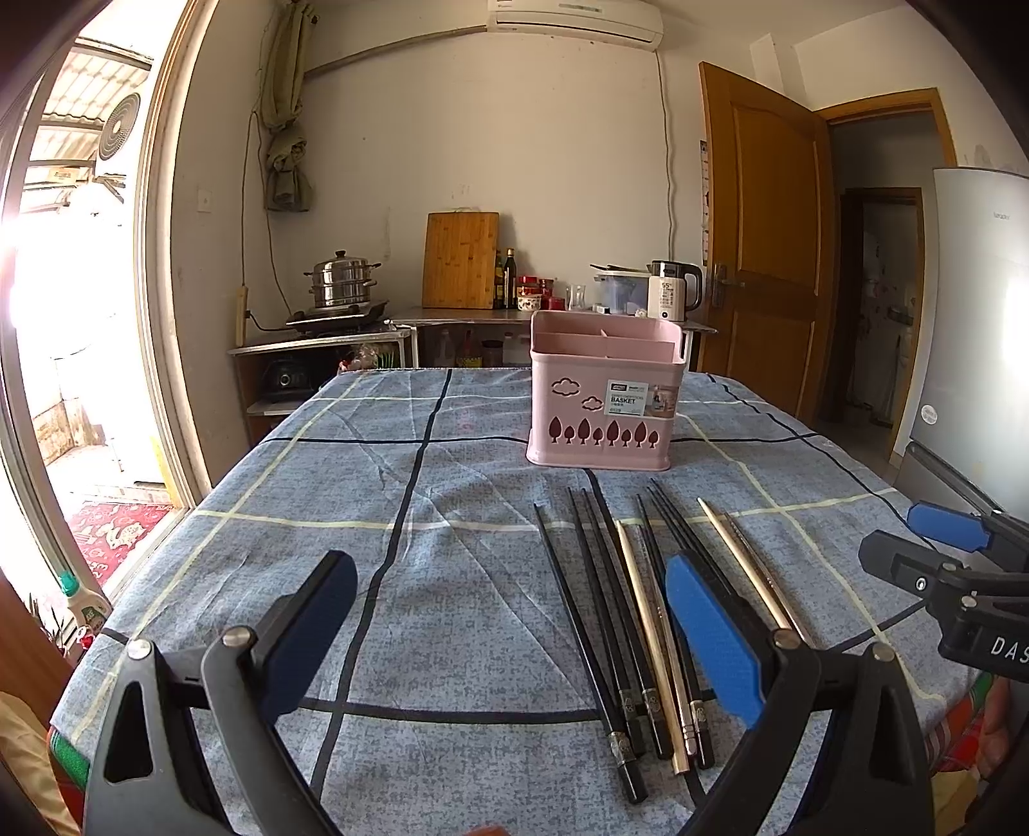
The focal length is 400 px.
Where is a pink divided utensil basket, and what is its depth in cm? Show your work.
Position in the image: (605, 375)
Edge pixels: (532, 387), (678, 395)
Span in the image = √((678 − 532)² + (395 − 387)²) = 146 px
Actual span ≈ 13.9 cm
Depth = focal length × actual span / span in the image = 400 × 13.9 / 146 = 38.1 cm
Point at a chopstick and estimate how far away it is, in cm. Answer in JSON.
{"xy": [612, 721], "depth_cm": 14.6}
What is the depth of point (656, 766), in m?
0.121
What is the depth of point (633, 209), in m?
1.524
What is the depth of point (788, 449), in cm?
41.2
